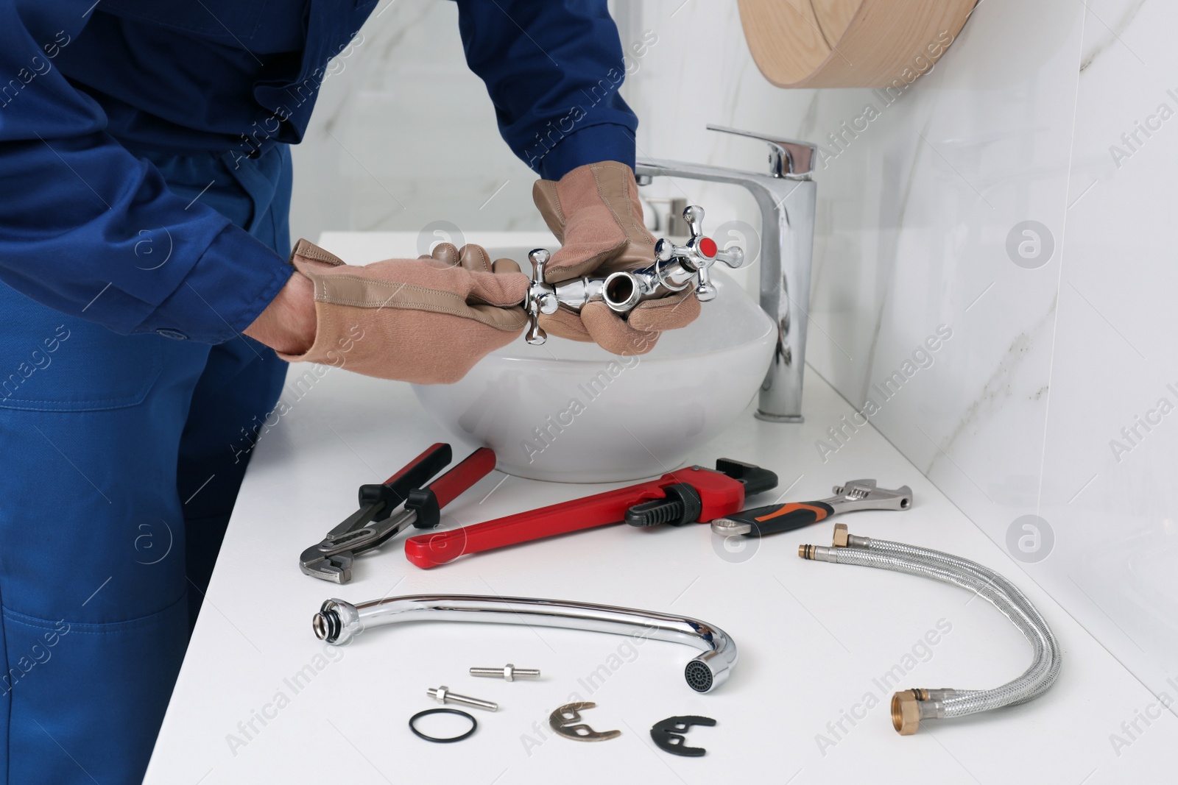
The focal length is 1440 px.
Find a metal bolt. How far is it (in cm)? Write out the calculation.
Pixel: (506, 672)
Edge pixels: (470, 671), (539, 673)
Apparent size = sqrt((539 - 470)^2 + (673 - 671)^2) = 69 px
True size ≈ 4.3 cm
Distance = focal length * true size / apparent size = 1440 * 4.3 / 69 = 89.7 cm
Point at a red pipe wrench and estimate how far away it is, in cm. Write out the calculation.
Pixel: (607, 508)
Edge pixels: (406, 553), (777, 476)
Apparent size = sqrt((777 - 406)^2 + (553 - 476)^2) = 379 px
True size ≈ 28.9 cm
Distance = focal length * true size / apparent size = 1440 * 28.9 / 379 = 109.8 cm
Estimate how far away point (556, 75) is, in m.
1.306
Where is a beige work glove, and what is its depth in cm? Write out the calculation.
Pixel: (412, 311)
Edge pixels: (278, 355), (521, 308)
Apparent size = sqrt((521 - 278)^2 + (355 - 308)^2) = 248 px
True size ≈ 17.7 cm
Distance = focal length * true size / apparent size = 1440 * 17.7 / 248 = 102.8 cm
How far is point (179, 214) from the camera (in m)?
0.990
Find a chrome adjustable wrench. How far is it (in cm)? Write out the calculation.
Pixel: (813, 508)
Edge pixels: (712, 530), (910, 490)
Apparent size = sqrt((910 - 712)^2 + (530 - 490)^2) = 202 px
True size ≈ 15.5 cm
Distance = focal length * true size / apparent size = 1440 * 15.5 / 202 = 110.5 cm
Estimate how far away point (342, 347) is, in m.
1.009
